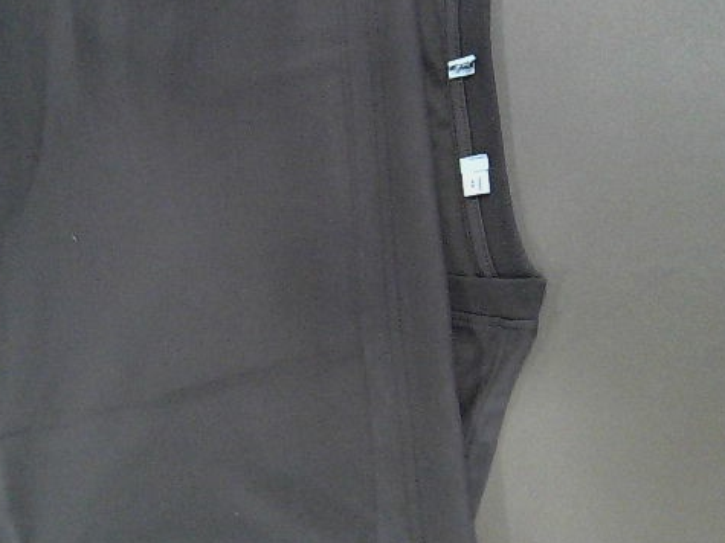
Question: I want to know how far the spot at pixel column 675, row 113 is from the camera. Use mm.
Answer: It's about 301 mm away.

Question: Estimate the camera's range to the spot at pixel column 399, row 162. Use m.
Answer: Around 0.347 m.

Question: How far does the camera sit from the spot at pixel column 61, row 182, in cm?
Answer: 43.8 cm, roughly.

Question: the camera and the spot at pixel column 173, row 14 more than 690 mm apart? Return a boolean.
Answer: false

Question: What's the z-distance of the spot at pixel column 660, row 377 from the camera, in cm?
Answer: It's about 29.2 cm away.

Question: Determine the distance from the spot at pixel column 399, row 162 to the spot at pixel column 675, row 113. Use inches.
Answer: Looks like 4.9 in.

